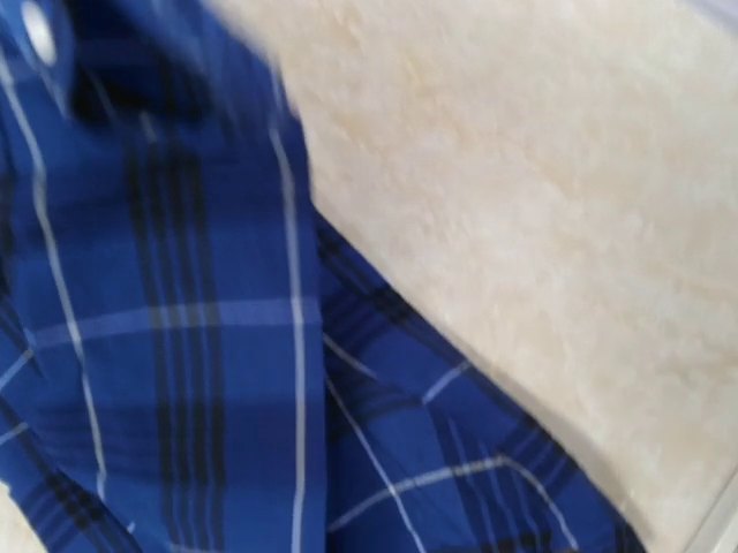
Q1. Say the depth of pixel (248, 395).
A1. Close to 10.8in.

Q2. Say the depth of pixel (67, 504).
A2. Close to 12.3in.

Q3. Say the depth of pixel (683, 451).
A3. Close to 12.0in.

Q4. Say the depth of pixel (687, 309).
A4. Close to 13.1in.

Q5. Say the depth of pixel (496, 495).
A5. Close to 10.3in.

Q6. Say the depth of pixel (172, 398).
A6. Close to 10.9in.

